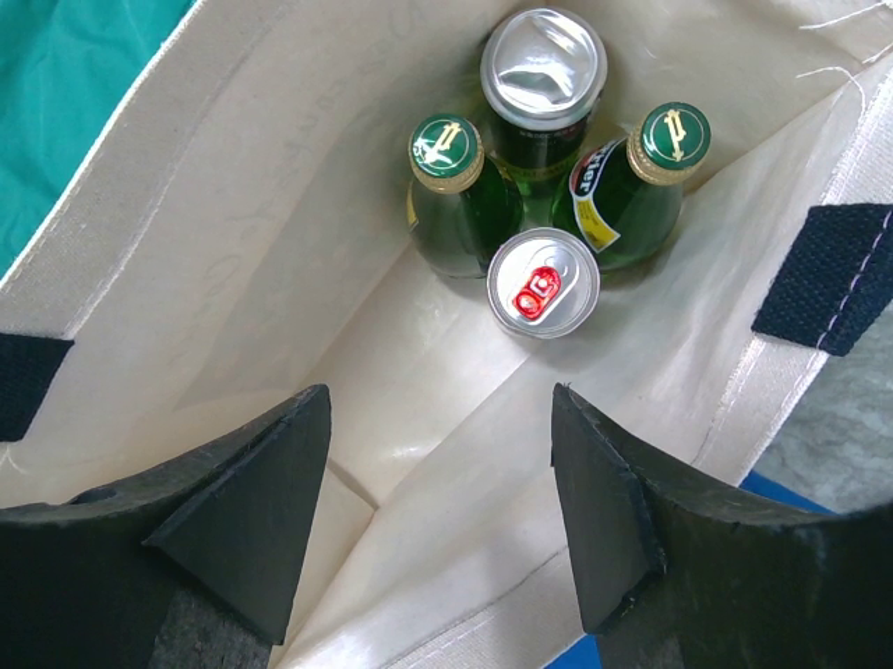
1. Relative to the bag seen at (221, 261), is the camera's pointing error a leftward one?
No
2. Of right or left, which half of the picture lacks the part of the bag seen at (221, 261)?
Right
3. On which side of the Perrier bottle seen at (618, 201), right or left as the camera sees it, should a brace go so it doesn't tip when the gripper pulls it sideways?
Left
